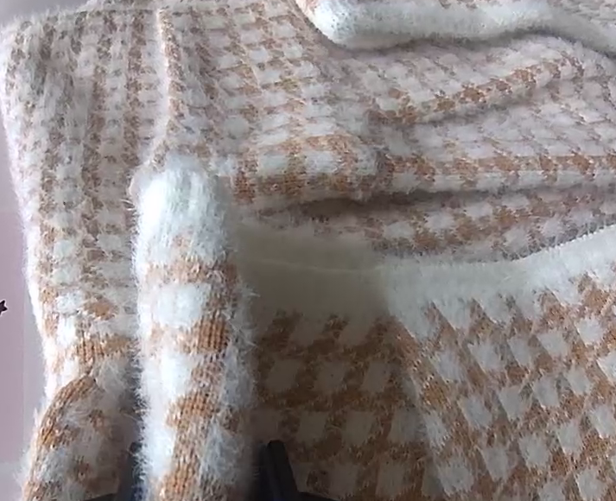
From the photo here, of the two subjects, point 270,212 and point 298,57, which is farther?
point 298,57

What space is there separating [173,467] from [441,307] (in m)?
0.077

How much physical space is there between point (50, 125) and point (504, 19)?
0.182 metres

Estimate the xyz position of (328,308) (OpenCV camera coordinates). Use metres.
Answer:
(0.005, 0.014, 0.130)

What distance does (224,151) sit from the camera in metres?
0.148

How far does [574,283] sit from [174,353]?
0.354ft

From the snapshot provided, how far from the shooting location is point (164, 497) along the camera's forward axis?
8.3cm

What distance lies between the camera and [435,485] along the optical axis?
108 millimetres

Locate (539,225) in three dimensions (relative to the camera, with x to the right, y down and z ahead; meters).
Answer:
(0.069, -0.009, 0.148)

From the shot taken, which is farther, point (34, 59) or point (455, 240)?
point (34, 59)

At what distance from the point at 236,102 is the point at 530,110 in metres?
0.102

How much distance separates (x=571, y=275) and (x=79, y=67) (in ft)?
0.621

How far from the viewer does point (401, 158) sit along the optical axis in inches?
5.91

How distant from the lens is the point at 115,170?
0.161 metres

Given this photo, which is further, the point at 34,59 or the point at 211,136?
the point at 34,59

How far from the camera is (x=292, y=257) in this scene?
0.441 ft

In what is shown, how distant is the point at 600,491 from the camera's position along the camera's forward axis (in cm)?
10.6

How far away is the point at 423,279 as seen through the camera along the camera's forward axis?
135mm

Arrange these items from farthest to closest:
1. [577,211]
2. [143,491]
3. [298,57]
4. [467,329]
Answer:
[298,57] > [577,211] > [467,329] > [143,491]

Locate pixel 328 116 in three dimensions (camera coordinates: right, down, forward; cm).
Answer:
(0.7, -4.1, 15.9)

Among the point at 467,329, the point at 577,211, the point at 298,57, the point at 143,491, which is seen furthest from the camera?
the point at 298,57

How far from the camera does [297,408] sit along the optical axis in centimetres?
11.7

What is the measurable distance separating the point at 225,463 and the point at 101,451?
0.033m
